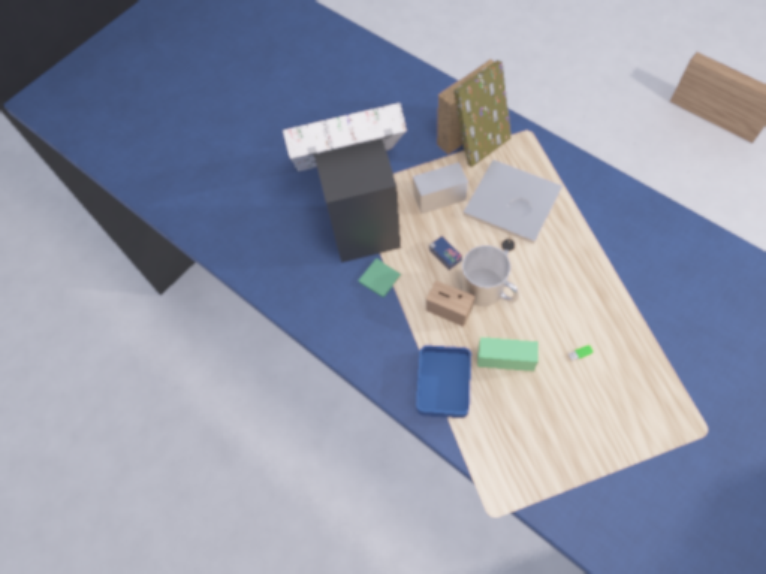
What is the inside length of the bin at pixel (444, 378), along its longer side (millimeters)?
101
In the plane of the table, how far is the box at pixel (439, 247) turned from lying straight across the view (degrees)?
52
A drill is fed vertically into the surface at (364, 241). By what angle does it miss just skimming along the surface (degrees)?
0
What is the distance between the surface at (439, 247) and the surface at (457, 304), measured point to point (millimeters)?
124
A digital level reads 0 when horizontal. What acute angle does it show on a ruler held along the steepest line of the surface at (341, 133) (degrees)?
33
